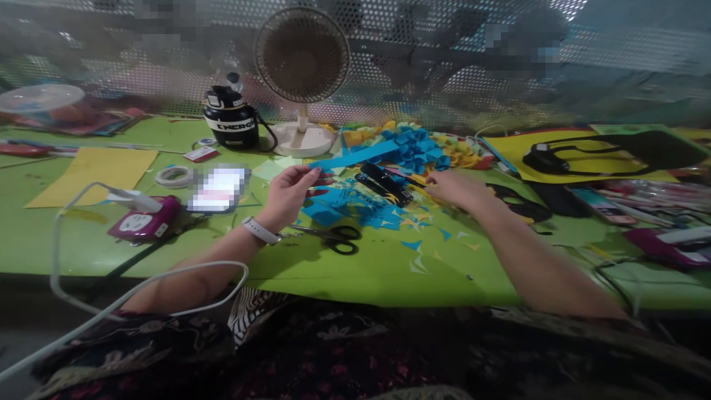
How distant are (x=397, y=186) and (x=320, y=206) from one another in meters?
0.17

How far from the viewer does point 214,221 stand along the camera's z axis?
0.31m

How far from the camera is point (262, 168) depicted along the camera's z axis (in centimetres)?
43.1

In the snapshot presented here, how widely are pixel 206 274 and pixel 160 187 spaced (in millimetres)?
303

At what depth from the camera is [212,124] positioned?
14.77 inches

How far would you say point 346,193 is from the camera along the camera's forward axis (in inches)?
16.80

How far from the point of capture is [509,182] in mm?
583

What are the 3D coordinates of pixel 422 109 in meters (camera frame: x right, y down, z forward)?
(0.248, -0.457, 0.764)

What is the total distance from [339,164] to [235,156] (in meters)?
0.27

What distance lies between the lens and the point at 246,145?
1.456 feet

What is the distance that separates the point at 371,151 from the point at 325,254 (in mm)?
370

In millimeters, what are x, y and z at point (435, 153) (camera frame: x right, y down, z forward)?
(200, -160, 526)

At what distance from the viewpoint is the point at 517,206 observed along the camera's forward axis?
1.654ft

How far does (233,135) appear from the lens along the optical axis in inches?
16.49

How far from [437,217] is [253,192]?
0.40 meters

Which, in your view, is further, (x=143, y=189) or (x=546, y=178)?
(x=546, y=178)

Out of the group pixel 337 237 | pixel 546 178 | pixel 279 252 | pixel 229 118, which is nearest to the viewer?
pixel 279 252

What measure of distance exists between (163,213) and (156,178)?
136 millimetres

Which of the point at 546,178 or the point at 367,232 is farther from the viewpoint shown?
the point at 546,178

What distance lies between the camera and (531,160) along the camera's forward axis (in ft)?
2.04

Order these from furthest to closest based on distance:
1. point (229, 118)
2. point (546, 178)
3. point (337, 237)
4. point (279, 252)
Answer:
point (546, 178) > point (229, 118) > point (337, 237) > point (279, 252)

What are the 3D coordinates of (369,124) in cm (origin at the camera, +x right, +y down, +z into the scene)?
(4.5, -33.4, 63.9)

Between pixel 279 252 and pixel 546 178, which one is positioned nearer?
pixel 279 252
